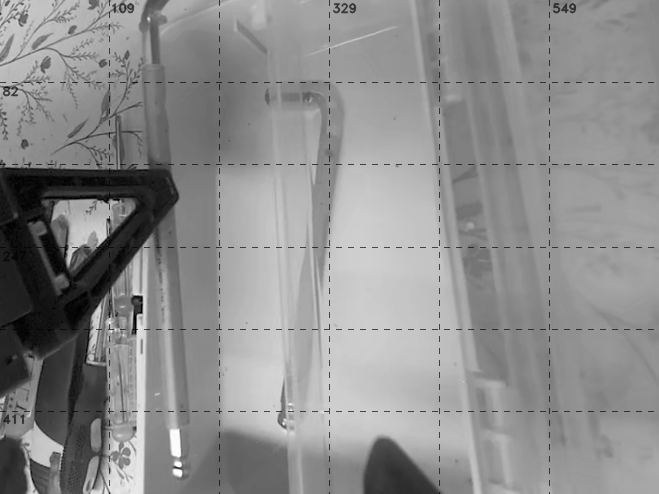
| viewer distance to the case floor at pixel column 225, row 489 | 293 millimeters |
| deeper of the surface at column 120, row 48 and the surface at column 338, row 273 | the surface at column 120, row 48 |
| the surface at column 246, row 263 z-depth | 313 millimeters |
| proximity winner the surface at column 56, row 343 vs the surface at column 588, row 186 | the surface at column 56, row 343 |
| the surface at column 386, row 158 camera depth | 292 millimeters |
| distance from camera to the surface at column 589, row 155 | 264 millimeters |
